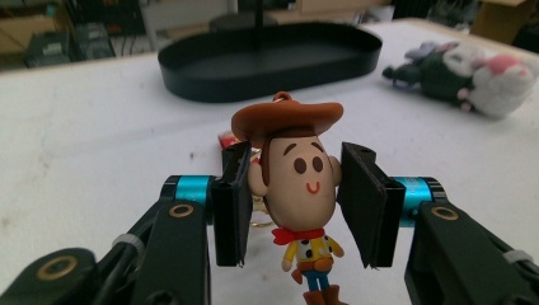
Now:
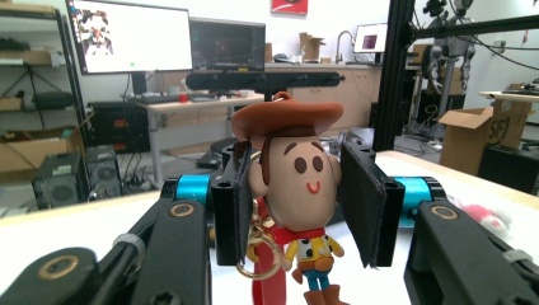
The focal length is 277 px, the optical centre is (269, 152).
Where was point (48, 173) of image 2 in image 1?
[39, 51]
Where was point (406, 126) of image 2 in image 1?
[433, 6]
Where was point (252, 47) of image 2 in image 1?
out of view
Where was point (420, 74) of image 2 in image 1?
out of view
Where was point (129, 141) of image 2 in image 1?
[122, 22]
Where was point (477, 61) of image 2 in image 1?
out of view
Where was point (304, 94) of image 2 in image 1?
out of view
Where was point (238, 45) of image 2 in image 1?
out of view
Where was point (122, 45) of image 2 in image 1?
out of view
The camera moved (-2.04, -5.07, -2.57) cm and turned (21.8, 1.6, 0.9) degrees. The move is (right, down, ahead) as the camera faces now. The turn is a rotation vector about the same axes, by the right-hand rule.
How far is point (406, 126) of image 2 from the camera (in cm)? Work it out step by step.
Match in image 1: (433, 6)
Lens distortion: small
Without the rotation = (433, 6) rotated by (-21.8, -1.6, -0.9) degrees = (404, 122)
Shift in y = 122 - 126 = -4 px, too small to triangulate
Estimated depth ~ 365.6 cm
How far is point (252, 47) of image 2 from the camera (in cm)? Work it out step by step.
Match in image 1: out of view, so can't triangulate
Estimated depth ~ 194.2 cm
